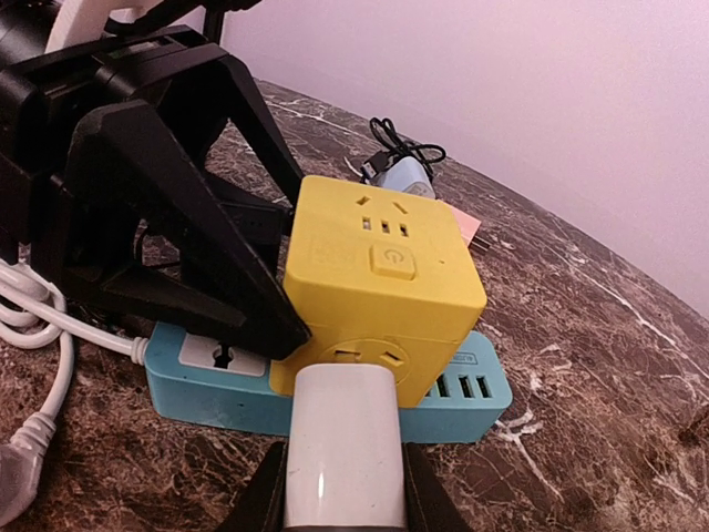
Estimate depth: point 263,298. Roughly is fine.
10 cm
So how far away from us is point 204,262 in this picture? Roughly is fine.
9 cm
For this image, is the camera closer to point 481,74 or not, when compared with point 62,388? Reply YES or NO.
NO
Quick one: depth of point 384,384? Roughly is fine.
9 cm
